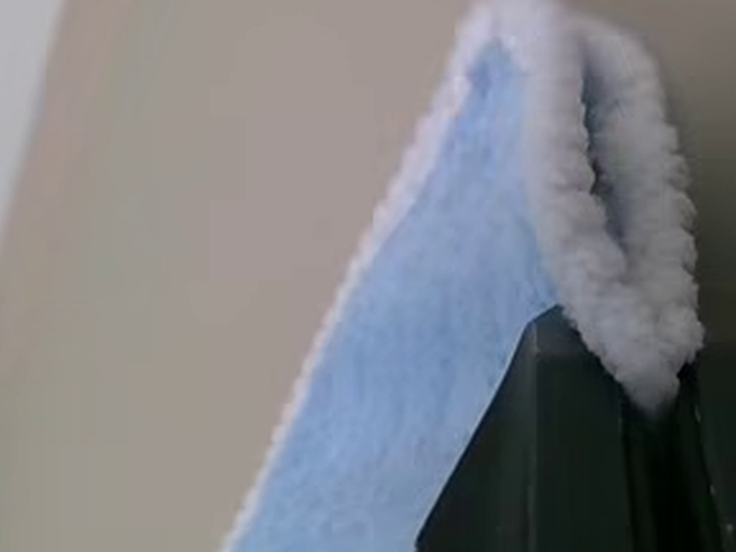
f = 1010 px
pixel (394, 274) distance from viewpoint = 12.5 cm
lens-to-pixel (532, 356) distance = 7.4 cm
measured distance pixel (624, 297) to pixel (696, 348) = 0.7 cm
pixel (374, 402) camera range = 13.7 cm
pixel (374, 402) ↔ pixel (481, 228) distance = 4.0 cm
farther target (pixel (481, 228), pixel (696, 348)) = pixel (481, 228)
direct distance pixel (458, 548)–pixel (532, 356) = 1.6 cm
